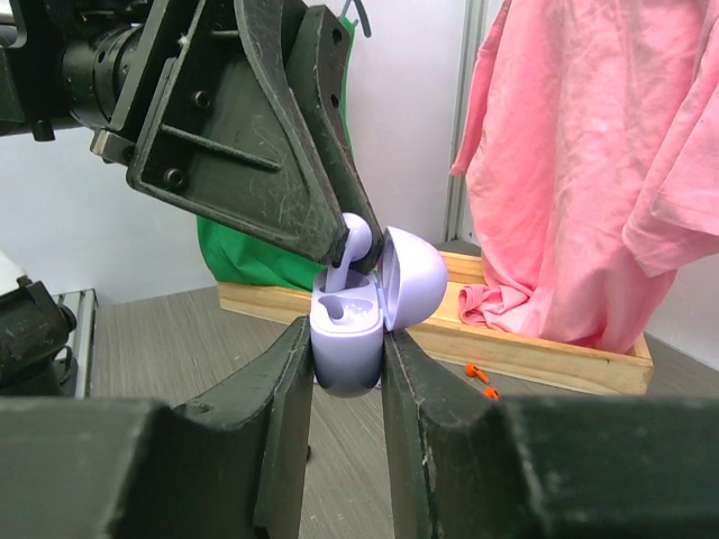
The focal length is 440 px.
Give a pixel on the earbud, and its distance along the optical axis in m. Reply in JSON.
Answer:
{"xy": [355, 241], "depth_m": 0.131}

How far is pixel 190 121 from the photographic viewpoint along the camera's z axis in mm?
156

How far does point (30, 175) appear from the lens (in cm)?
62.3

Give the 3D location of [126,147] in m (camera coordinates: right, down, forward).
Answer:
(-0.081, -0.045, 0.156)

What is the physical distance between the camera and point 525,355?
0.513 m

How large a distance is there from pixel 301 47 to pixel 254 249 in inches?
18.26

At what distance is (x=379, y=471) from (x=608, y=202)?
1.128ft

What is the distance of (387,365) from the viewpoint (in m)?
0.109

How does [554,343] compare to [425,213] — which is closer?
[554,343]

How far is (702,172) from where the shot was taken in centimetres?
32.1

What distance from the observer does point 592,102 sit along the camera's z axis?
44.9 centimetres

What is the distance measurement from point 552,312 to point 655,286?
10.8 centimetres

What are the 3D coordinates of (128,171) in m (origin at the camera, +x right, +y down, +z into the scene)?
(-0.080, -0.037, 0.156)

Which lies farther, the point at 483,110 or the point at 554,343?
the point at 483,110

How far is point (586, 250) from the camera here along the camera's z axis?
457 millimetres

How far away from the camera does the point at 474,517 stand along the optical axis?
42 millimetres

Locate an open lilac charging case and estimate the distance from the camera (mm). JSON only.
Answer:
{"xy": [346, 331], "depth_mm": 113}

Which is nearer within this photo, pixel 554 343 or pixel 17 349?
pixel 17 349

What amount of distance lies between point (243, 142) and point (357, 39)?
70.0 cm
